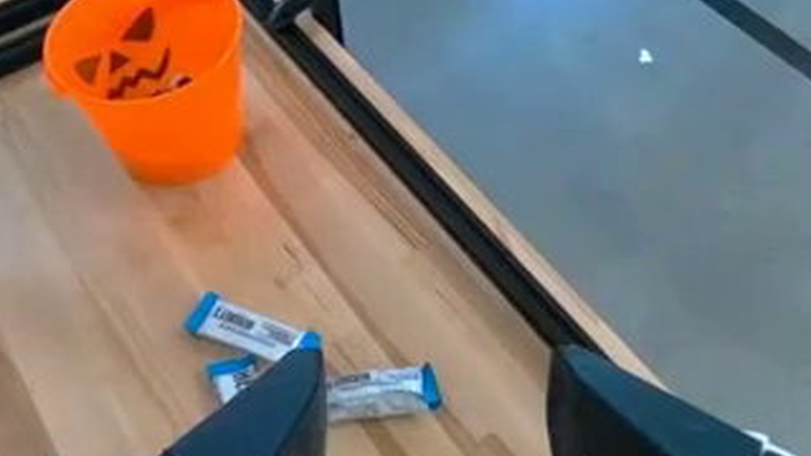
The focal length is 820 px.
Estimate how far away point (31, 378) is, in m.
0.580
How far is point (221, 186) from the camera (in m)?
0.670
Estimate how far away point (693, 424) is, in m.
0.080
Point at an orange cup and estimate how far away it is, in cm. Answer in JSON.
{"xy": [143, 36], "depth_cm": 68.5}
